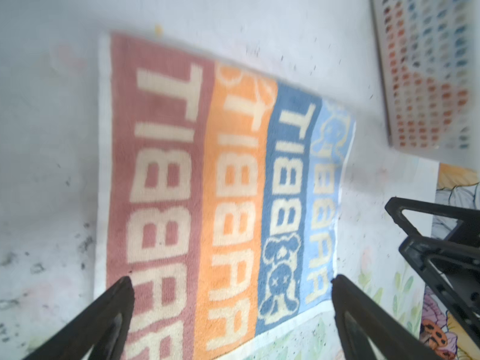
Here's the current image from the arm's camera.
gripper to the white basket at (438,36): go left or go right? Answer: right
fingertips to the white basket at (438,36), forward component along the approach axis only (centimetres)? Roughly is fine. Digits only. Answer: 21
